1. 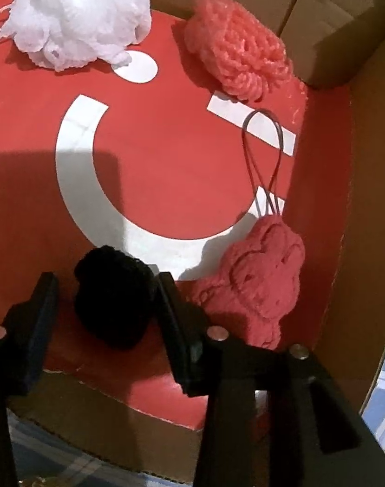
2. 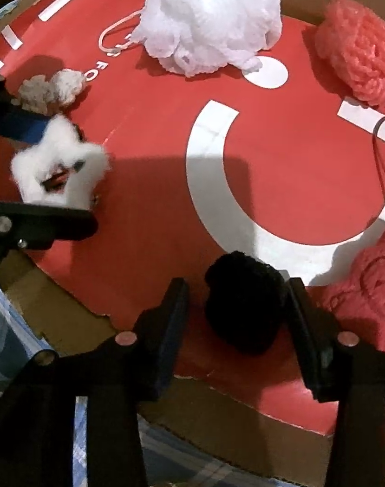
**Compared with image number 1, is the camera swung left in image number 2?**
yes

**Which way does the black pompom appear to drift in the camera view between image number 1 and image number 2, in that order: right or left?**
right

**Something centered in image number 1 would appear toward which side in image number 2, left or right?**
right

